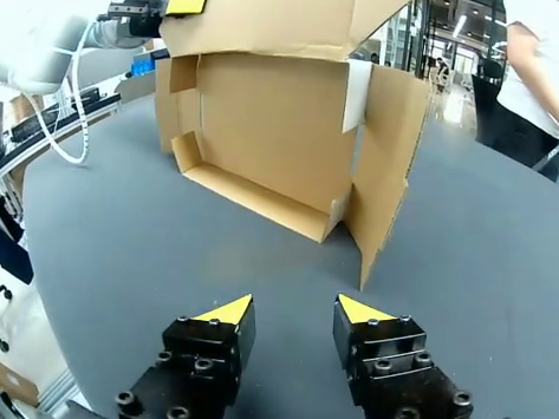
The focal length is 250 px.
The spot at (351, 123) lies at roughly 149 mm from the camera.
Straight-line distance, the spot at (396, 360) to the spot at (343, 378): 64 mm.
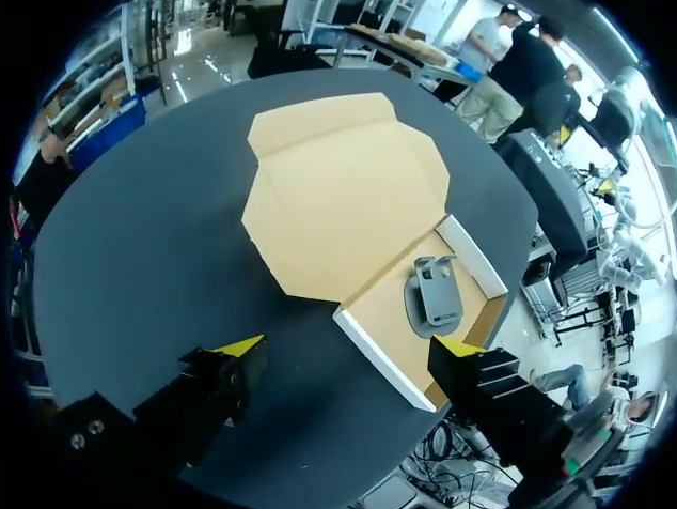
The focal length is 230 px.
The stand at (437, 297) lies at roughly 251 mm from the camera.
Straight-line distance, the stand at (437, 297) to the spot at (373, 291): 81 mm.
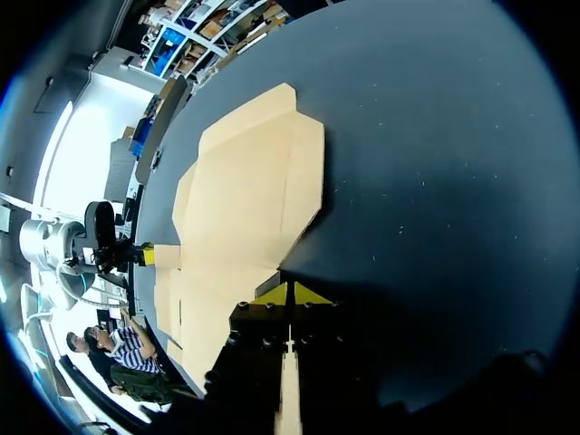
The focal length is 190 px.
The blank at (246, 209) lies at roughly 168 mm from the camera.
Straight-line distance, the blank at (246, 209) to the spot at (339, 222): 89 mm.
